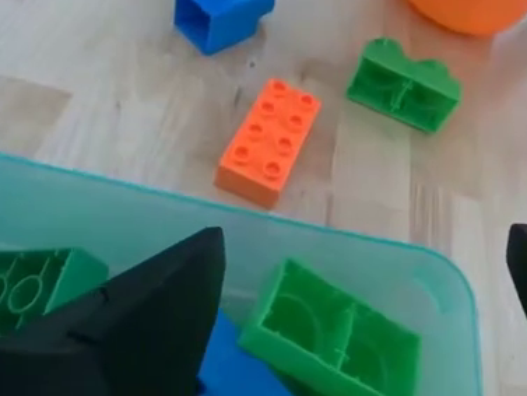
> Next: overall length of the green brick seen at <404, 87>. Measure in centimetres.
6.2 cm
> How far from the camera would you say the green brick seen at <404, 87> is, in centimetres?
26.6 cm
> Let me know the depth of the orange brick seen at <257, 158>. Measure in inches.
8.5 in
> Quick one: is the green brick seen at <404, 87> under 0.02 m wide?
no
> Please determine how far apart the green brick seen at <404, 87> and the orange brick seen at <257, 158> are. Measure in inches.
4.0 in
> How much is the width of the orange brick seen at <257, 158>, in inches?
1.2 in
